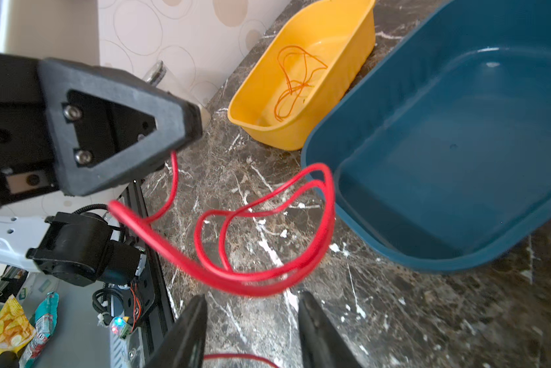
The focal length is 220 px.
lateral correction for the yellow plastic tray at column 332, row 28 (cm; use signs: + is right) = 14.2
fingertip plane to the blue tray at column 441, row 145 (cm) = 14.0
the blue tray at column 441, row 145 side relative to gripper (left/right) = right
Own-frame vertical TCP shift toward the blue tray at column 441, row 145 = up
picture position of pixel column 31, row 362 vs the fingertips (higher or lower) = lower
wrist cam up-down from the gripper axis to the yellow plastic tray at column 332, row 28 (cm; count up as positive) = 13.2
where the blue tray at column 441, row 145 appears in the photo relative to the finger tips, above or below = above
